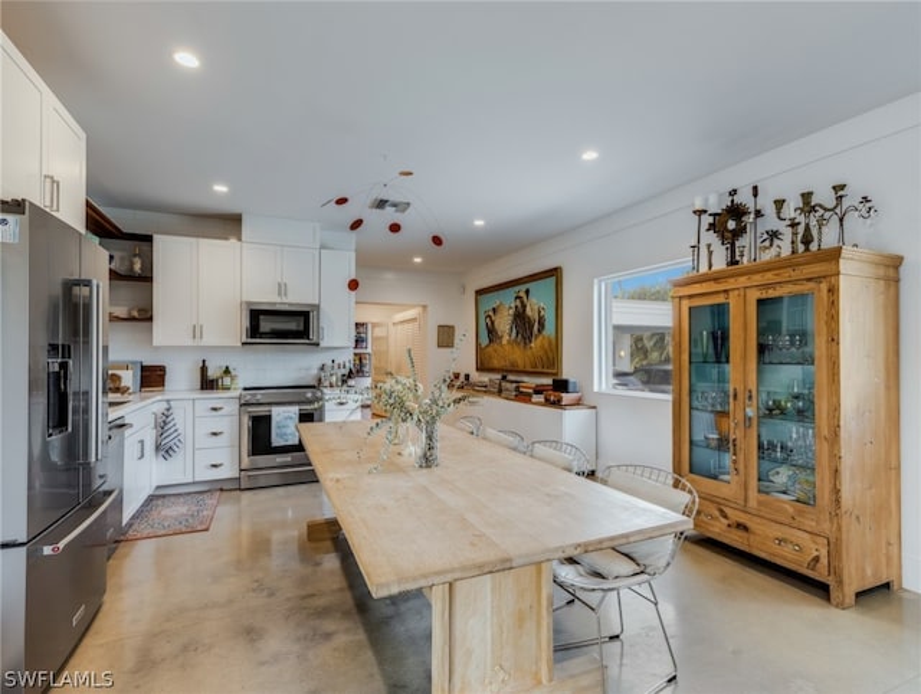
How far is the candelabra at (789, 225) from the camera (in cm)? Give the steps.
Opposite edges: (776, 198), (798, 253)
Actual span: about 37.0 cm
Apparent span = sqrt((798 - 776)^2 + (253 - 198)^2) = 59 px
Focal length: about 470 px
Depth = focal length * actual span / apparent span = 470 * 37.0 / 59 = 294.7 cm
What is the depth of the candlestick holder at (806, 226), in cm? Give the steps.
Opposite edges: (805, 191), (806, 252)
Actual span: about 36.8 cm
Apparent span = sqrt((806 - 805)^2 + (252 - 191)^2) = 61 px
Depth = focal length * actual span / apparent span = 470 * 36.8 / 61 = 283.5 cm
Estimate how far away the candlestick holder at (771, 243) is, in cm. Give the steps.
Opposite edges: (771, 228), (771, 257)
Actual span: about 19.5 cm
Apparent span = 257 - 228 = 29 px
Depth = focal length * actual span / apparent span = 470 * 19.5 / 29 = 316.0 cm
